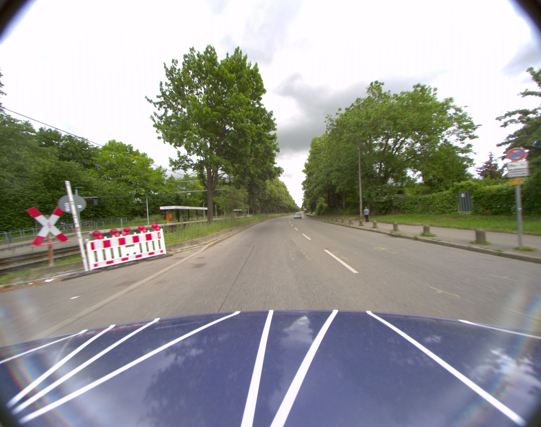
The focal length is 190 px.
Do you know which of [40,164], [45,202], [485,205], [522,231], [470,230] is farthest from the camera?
[40,164]

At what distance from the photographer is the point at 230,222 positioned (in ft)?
54.0

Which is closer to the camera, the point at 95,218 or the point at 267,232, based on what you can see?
the point at 267,232

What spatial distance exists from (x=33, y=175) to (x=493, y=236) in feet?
112

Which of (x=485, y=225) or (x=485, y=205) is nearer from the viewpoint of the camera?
(x=485, y=225)

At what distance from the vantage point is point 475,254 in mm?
6488

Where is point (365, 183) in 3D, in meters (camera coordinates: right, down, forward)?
(12.59, -4.33, 25.39)

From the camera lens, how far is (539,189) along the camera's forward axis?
38.3 ft

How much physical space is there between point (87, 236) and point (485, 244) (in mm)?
26097

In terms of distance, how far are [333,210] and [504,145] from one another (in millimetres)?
31475

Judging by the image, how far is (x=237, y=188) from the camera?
2564cm

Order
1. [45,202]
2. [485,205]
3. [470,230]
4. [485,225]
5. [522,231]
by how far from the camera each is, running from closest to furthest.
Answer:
[522,231] < [470,230] < [485,225] < [485,205] < [45,202]

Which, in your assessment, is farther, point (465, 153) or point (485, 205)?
point (465, 153)

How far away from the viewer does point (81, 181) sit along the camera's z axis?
66.3ft

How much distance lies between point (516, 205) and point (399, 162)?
10881mm

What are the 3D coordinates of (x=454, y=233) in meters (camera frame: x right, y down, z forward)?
(10.25, 1.02, 10.65)

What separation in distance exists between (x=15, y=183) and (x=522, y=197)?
39887 millimetres

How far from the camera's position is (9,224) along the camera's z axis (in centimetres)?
1658

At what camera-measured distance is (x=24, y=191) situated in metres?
17.0

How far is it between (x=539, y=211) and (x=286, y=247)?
1604 centimetres

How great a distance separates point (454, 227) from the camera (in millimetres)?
11765

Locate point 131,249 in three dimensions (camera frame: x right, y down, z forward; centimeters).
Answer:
(-532, 128, 720)

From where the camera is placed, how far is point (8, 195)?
53.1ft
